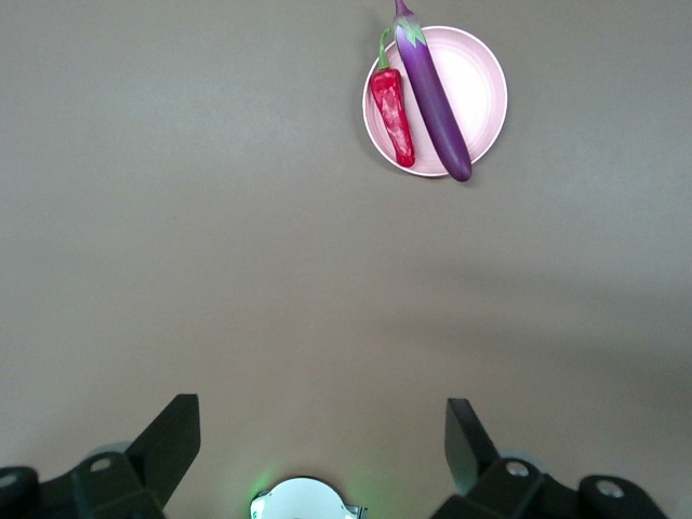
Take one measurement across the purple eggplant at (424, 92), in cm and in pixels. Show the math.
Physical size ≈ 3.6 cm
Edges: (415, 96), (441, 86)
Size in pixels = √((441 − 415)² + (96 − 86)²) = 28 px
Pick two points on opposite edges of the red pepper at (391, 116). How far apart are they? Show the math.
Physical size ≈ 15.6 cm
Edges: (379, 49), (400, 164)
Size in pixels = √((400 − 379)² + (164 − 49)²) = 117 px
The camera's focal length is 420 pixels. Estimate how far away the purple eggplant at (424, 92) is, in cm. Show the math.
Distance = focal length × physical size / size in pixels = 420 × 3.6 / 28 = 54.0 cm
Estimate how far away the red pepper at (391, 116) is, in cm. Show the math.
Distance = focal length × physical size / size in pixels = 420 × 15.6 / 117 = 56.0 cm
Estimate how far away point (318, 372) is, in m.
0.685
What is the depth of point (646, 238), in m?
0.620
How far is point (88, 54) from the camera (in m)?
0.610
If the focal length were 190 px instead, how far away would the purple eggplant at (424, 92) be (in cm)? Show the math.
Distance = focal length × physical size / size in pixels = 190 × 3.6 / 28 = 24.4 cm
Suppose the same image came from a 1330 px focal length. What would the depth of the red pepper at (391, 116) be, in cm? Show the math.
Distance = focal length × physical size / size in pixels = 1330 × 15.6 / 117 = 177.3 cm
